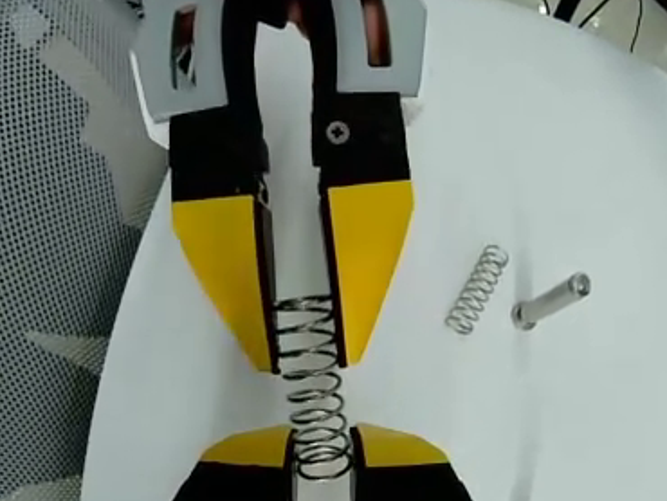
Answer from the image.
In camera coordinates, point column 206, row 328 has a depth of 189mm.
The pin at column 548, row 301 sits 164mm from the camera.
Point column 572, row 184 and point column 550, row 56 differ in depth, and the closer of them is point column 572, row 184.
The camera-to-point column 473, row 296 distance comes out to 200mm.
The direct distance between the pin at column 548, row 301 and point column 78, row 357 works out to 268mm.
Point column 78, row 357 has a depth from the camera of 192mm.
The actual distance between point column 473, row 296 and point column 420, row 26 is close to 150mm.
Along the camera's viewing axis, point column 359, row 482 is 73mm out.
